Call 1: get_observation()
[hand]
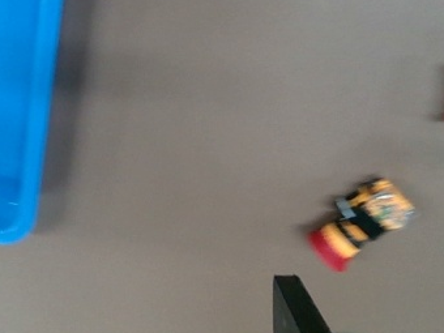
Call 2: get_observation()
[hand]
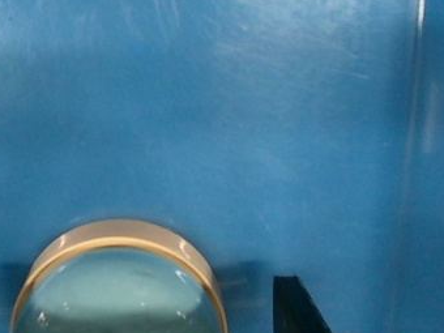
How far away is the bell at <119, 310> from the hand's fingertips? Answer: approx. 1.4 in
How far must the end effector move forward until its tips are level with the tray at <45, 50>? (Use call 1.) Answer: approx. 8.7 in
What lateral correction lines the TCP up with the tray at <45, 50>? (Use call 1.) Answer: 2.8 in left
